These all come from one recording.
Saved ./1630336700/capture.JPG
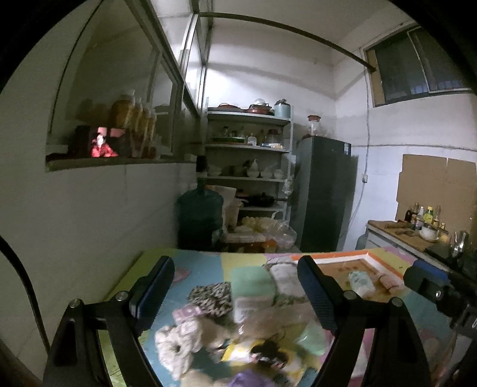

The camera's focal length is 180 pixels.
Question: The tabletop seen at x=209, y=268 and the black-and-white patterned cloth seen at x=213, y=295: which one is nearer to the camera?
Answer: the black-and-white patterned cloth

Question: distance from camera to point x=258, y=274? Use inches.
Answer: 12.5 in

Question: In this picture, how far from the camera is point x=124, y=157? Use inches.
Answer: 15.1 in

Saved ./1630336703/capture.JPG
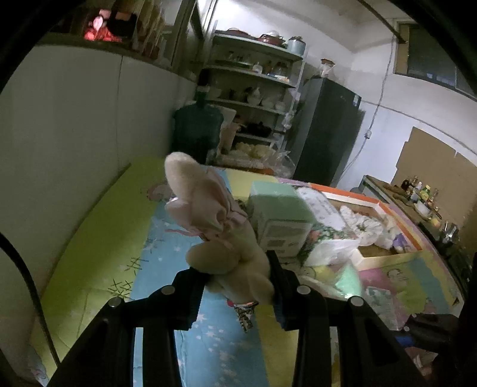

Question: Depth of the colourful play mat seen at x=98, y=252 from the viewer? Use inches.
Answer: 7.0 in

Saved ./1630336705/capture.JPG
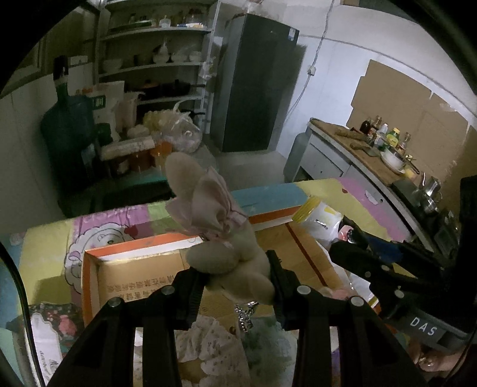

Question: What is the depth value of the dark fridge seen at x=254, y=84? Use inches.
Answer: 55.2 in

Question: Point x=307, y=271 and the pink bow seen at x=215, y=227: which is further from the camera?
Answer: point x=307, y=271

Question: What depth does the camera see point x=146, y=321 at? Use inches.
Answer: 2.2 in

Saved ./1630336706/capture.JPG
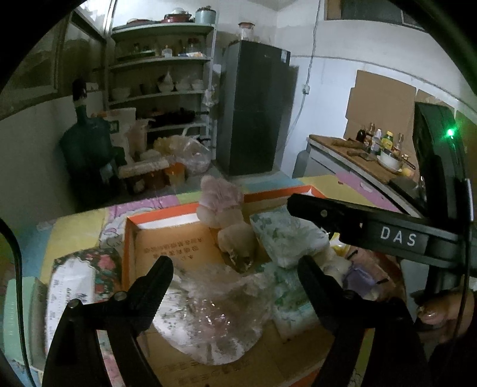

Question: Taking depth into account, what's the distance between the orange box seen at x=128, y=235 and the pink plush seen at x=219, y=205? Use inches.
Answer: 4.6 in

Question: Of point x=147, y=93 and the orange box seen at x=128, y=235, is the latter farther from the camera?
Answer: no

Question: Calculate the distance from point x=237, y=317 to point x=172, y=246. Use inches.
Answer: 4.9 in

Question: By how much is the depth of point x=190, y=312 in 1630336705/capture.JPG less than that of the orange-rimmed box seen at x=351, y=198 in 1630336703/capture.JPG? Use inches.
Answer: 14.3 in

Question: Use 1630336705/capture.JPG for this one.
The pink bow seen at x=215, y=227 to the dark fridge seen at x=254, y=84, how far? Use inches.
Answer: 69.3 in

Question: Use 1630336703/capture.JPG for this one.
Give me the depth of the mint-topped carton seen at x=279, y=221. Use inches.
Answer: 7.9 in

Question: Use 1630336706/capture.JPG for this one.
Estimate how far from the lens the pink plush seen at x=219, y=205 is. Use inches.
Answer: 7.9 in

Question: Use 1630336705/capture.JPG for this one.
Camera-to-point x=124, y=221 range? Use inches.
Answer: 8.4 in

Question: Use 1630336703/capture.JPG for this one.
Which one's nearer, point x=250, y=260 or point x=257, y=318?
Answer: point x=250, y=260

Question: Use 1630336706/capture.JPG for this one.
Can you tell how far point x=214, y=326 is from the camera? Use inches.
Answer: 4.8 in

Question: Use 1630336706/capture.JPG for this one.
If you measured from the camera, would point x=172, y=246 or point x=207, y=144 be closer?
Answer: point x=172, y=246

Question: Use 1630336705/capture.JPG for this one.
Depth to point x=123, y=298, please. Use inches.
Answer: 5.7 in

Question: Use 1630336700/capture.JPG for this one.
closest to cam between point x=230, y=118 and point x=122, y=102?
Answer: point x=122, y=102

